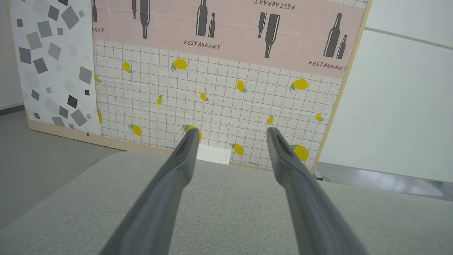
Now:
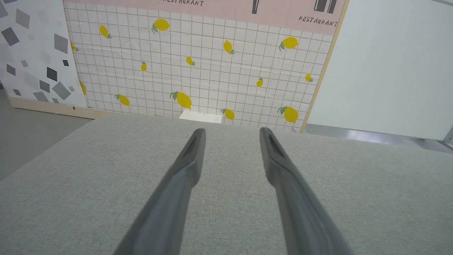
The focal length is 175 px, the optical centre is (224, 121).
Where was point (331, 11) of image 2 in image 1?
[340, 57]
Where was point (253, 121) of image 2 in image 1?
[263, 157]
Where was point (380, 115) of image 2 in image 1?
[393, 156]
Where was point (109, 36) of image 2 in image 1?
[131, 71]
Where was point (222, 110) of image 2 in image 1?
[231, 145]
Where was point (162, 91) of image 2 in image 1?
[174, 123]
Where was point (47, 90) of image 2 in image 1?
[65, 116]
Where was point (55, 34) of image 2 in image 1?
[81, 67]
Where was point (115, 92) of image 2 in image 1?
[129, 122]
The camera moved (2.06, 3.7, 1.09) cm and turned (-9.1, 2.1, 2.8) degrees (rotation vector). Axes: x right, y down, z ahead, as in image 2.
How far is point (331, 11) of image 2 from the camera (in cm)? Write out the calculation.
Match in image 1: (340, 57)
Lens distortion: small
Corrected for the turn = (340, 57) rotated by (9.1, -2.1, -2.8) degrees = (335, 19)
Disparity in y = 19 − 11 = 8 px, too small to triangulate
Depth by eye ≈ 73.4 cm
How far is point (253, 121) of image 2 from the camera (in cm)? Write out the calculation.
Match in image 1: (263, 157)
Lens distortion: small
Corrected for the turn = (263, 157) rotated by (9.1, -2.1, -2.8) degrees = (257, 127)
Disparity in y = 127 − 121 = 6 px, too small to triangulate
Depth by eye ≈ 99.5 cm
